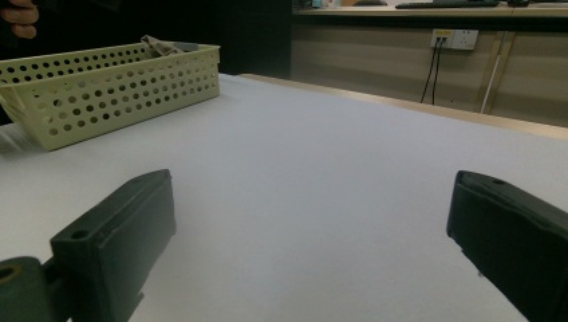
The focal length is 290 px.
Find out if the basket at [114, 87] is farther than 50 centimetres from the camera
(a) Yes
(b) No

(b)

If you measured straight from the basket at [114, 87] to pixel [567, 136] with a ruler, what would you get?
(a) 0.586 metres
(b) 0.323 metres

(a)

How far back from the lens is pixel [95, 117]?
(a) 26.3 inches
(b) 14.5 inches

(b)

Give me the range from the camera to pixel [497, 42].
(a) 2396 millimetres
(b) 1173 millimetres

(b)

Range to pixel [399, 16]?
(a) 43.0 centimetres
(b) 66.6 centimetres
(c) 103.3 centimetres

(c)

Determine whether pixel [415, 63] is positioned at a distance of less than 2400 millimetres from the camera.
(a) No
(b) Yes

(b)

